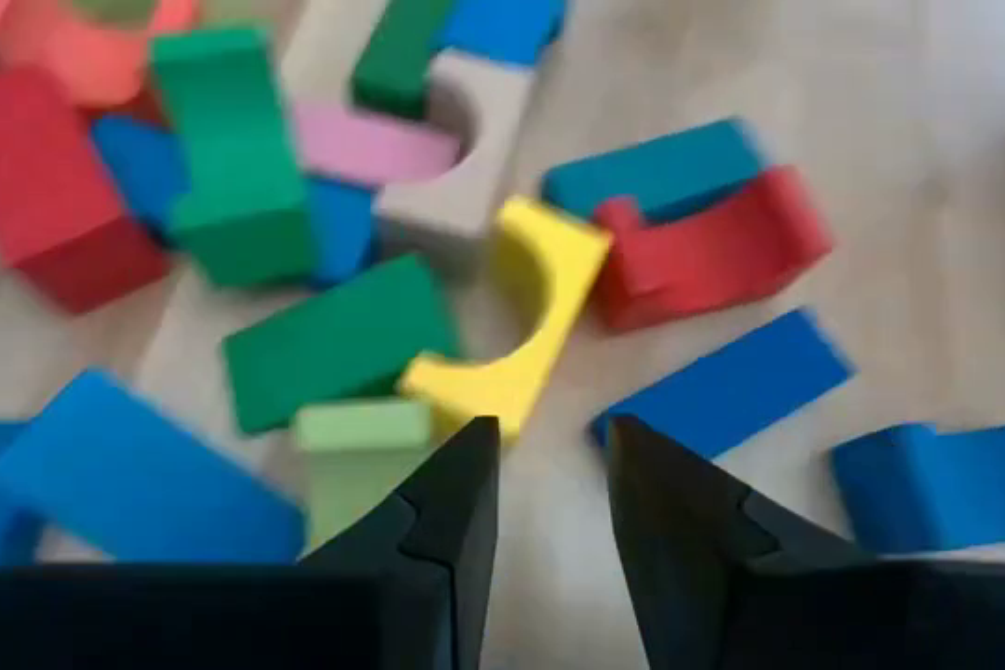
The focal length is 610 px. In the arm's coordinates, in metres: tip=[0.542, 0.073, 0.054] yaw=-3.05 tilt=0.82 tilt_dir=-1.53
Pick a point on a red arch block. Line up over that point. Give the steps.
Red arch block: at (719, 259)
Where the gripper would land: (524, 498)
Gap right in the image ~ 0.060 m
Gap up in the image ~ 0.069 m
Image right, in the arm's axes = (cos(yaw), sin(yaw)) = (cos(-3.05), sin(-3.05)) = (-0.996, -0.091)
Image up, in the arm's axes = (-sin(yaw), cos(yaw)) = (0.091, -0.996)
Move = gap right * image right + gap up * image up = 0.060 * (-0.996, -0.091) + 0.069 * (0.091, -0.996) = (-0.053, -0.074) m
Goal = tip + move = (0.542, 0.073) + (-0.053, -0.074) = (0.489, -0.001) m
Length of the move = sqrt((-0.053)**2 + (-0.074)**2) = 0.091 m
Lined up to begin with (within 0.02 m)? 0.091 >= 0.02, so no
